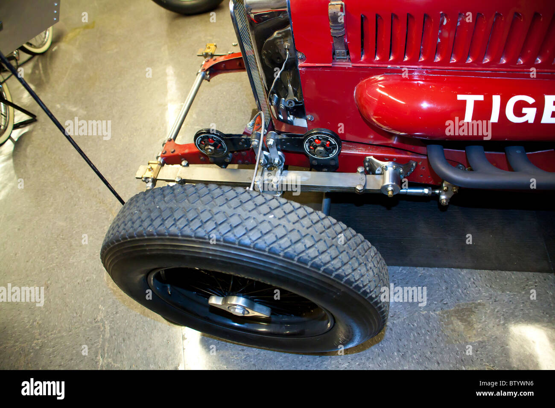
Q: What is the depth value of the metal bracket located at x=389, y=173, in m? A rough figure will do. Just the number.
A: 1.5
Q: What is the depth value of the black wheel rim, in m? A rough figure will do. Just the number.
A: 1.5
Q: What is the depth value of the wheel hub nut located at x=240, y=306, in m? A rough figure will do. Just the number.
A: 1.4
